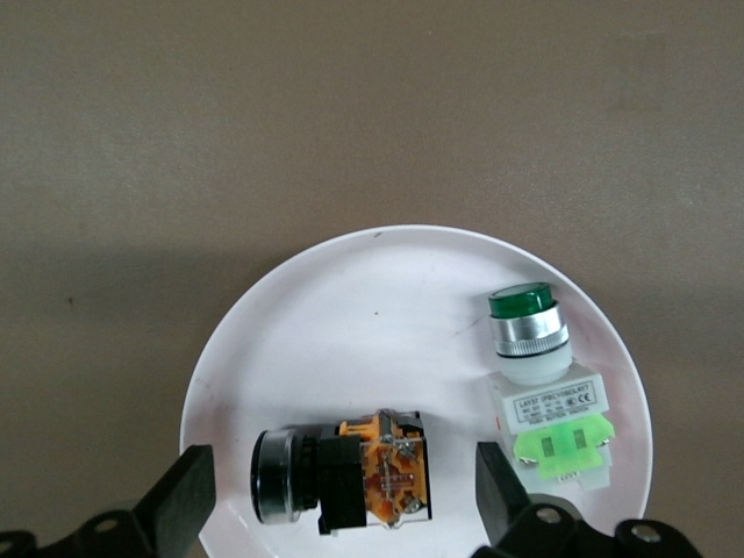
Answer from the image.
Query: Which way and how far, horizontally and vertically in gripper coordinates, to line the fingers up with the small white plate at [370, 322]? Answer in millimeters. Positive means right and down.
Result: [8, -44]
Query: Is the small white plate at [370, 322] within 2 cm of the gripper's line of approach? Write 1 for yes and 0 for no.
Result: 0
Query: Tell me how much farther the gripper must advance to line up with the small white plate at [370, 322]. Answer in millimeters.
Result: 27
